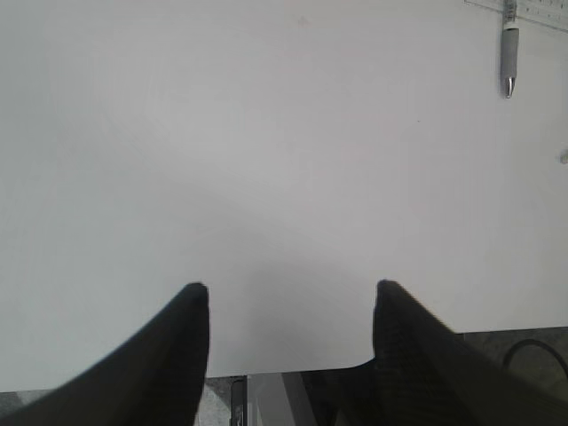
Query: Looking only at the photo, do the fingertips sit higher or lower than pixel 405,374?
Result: In the photo, the fingertips appear higher than pixel 405,374.
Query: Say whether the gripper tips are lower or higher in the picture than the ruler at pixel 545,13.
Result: In the picture, the gripper tips appear lower than the ruler at pixel 545,13.
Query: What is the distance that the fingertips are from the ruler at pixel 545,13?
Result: The distance separating the ruler at pixel 545,13 from the fingertips is 38 centimeters.
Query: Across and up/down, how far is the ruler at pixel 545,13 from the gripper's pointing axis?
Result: To center the ruler at pixel 545,13 on the tool axis, the gripper moves 21 centimeters right and 8 centimeters up.
